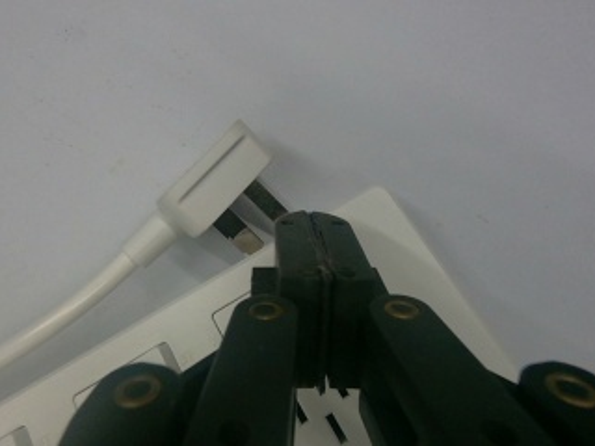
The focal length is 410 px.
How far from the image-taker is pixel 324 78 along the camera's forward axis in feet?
0.524

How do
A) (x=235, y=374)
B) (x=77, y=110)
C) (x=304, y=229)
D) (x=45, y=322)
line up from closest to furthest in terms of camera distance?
1. (x=235, y=374)
2. (x=304, y=229)
3. (x=45, y=322)
4. (x=77, y=110)

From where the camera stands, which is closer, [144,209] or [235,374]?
[235,374]

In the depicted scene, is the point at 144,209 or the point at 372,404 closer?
the point at 372,404

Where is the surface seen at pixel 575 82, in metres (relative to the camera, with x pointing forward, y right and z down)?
(0.155, 0.103, -0.052)

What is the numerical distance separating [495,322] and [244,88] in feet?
0.405

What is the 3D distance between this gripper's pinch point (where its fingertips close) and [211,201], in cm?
2.9

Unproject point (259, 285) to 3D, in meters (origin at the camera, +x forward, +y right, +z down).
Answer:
(0.084, -0.008, 0.013)

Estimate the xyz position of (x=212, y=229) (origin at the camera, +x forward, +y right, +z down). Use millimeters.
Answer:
(145, -31, 2)

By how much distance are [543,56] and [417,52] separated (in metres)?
0.047

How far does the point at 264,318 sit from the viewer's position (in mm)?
69

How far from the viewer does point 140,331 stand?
11.2 centimetres

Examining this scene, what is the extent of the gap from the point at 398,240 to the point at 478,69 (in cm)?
8.6

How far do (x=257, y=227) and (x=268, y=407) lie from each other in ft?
0.298

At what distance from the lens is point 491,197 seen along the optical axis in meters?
0.145

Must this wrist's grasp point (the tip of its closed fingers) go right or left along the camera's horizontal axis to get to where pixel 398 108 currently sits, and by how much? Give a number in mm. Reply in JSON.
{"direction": "right", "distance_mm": 36}

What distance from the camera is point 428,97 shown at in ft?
0.511

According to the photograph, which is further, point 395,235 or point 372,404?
point 395,235

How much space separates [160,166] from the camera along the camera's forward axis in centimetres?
15.2

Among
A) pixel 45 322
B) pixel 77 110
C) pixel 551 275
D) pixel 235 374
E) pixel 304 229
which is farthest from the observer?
pixel 77 110

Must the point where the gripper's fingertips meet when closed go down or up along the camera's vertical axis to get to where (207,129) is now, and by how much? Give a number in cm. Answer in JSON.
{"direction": "up", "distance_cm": 4.3}

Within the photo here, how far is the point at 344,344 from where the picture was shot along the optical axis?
0.078 meters

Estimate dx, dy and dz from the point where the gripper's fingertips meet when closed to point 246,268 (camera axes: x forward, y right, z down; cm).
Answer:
(0.3, -1.7, 0.7)

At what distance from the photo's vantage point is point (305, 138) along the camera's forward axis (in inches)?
6.03

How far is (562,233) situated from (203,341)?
12.3 centimetres

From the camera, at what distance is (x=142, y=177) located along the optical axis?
15.1 cm

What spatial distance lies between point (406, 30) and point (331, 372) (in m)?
0.141
